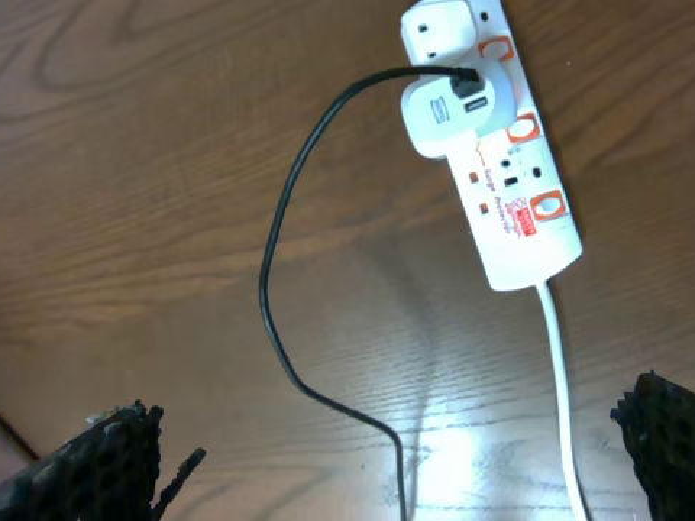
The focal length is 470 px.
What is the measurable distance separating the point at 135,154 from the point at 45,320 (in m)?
0.208

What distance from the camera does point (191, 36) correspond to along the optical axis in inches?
15.90

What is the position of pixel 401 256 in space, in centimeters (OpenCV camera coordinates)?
(4.3, -0.3, 36.5)

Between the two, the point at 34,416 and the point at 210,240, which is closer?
the point at 210,240

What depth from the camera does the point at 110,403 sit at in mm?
485

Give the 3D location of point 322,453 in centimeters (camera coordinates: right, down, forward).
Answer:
(-2.1, 16.8, 41.1)

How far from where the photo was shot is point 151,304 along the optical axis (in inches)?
17.80

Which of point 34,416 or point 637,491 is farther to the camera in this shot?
point 34,416

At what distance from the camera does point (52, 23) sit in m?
0.451

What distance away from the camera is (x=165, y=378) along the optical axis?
45.8cm

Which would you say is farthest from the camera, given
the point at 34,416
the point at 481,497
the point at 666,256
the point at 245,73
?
the point at 34,416

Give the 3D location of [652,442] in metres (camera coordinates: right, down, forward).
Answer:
(0.055, 0.033, 0.082)

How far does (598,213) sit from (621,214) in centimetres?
1.5

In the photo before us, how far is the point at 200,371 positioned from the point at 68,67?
1.019 ft

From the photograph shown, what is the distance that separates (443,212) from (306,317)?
0.475 feet

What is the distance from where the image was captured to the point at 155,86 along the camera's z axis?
42.2cm

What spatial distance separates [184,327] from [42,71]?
282 millimetres

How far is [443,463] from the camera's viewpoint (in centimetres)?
37.5

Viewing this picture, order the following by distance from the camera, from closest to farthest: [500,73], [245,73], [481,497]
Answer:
[500,73], [481,497], [245,73]

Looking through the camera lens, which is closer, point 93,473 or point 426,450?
point 93,473

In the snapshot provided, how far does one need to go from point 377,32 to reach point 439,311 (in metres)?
0.217

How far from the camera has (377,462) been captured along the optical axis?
1.292 feet

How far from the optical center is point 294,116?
38.1cm
